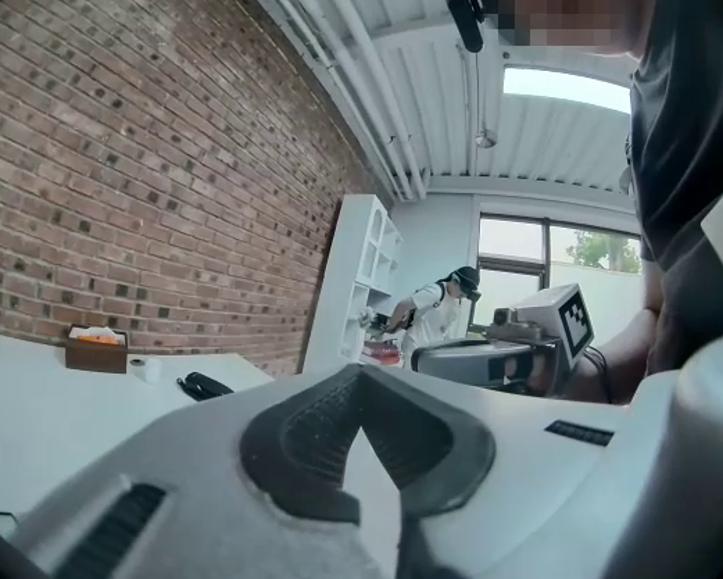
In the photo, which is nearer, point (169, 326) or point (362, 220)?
point (169, 326)

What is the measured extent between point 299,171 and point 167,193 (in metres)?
0.782

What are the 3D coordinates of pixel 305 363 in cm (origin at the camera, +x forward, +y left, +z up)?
(148.2, 40.0, -54.2)

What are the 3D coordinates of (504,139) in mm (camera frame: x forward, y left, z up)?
(1592, -1512, 1511)

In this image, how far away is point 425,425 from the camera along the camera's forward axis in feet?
0.236

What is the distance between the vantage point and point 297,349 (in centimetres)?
149.1

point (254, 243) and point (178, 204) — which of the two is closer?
point (178, 204)

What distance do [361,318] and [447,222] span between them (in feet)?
6.189

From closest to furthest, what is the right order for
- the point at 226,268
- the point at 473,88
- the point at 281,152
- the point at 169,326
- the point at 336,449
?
the point at 336,449 → the point at 169,326 → the point at 226,268 → the point at 281,152 → the point at 473,88

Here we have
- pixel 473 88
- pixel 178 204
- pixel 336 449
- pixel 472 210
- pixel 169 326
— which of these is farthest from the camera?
pixel 472 210

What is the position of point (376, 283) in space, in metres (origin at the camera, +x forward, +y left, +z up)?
(1.837, -0.134, 0.048)

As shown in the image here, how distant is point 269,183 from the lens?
98.6 cm

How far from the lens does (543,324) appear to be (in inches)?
6.27

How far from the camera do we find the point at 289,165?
106.4 centimetres

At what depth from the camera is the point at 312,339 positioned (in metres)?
1.479

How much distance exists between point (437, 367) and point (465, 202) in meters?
2.931

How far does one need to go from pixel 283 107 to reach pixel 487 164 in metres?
2.380

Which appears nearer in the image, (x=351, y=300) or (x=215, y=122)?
(x=215, y=122)

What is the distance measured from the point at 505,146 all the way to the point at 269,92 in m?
2.317

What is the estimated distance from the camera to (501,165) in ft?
6.599

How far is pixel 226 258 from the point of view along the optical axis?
2.876 feet

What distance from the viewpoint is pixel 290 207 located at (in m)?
1.165

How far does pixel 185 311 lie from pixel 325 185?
3.952ft
